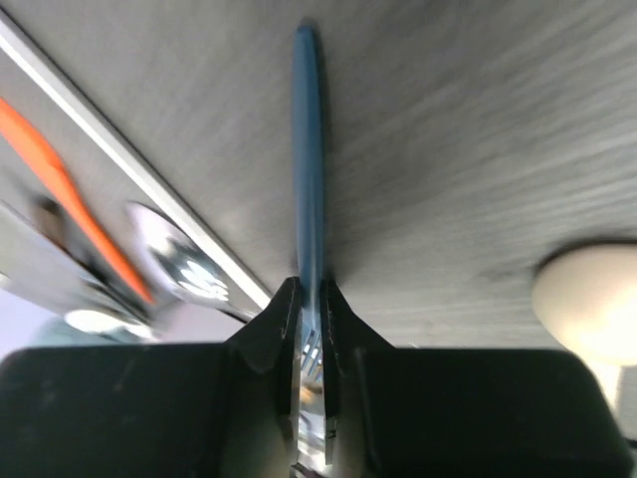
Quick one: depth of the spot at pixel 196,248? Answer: About 16.5 centimetres.
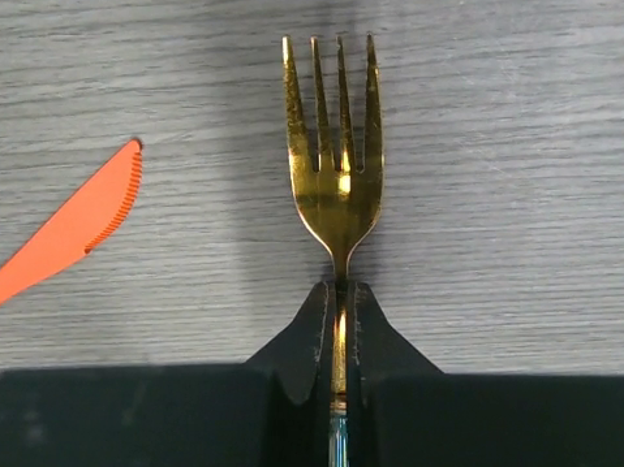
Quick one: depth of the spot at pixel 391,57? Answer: About 11.8 centimetres.
